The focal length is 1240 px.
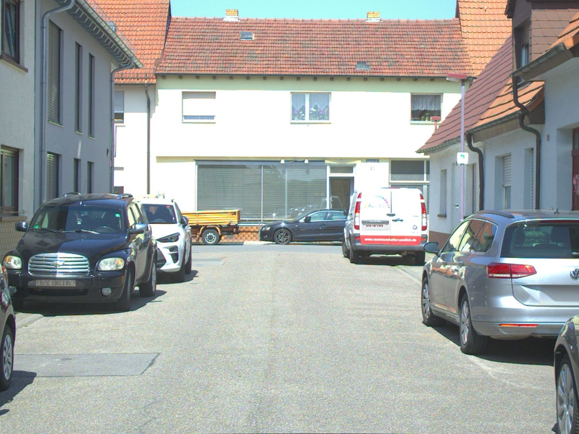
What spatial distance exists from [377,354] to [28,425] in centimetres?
481

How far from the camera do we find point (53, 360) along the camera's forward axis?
40.4 ft

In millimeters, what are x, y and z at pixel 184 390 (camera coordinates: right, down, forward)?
(-854, 1396, 10067)

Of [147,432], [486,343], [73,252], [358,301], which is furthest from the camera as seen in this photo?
[358,301]

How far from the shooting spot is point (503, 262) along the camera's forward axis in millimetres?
11829

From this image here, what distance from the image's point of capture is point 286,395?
387 inches

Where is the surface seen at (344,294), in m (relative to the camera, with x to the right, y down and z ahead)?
(0.91, 1.28, 20.49)

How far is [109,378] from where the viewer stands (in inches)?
429

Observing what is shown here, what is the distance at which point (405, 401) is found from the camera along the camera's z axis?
9.68m

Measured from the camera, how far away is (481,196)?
103 feet

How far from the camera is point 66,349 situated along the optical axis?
13.1 metres

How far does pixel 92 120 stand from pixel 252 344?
63.6 feet

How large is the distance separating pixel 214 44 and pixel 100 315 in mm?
34938

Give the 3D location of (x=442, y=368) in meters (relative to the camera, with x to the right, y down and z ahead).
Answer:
(1.44, 1.42, 11.66)

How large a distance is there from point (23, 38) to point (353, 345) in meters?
13.4

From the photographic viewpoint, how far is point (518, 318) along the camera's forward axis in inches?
460

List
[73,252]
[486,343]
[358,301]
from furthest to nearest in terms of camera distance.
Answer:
[358,301]
[73,252]
[486,343]

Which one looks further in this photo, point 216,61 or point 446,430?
point 216,61

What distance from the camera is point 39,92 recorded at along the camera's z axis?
81.2 ft

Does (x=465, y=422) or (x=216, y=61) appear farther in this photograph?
(x=216, y=61)

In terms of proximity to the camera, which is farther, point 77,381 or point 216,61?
point 216,61

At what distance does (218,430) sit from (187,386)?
2.14 meters

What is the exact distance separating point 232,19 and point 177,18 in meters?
2.56
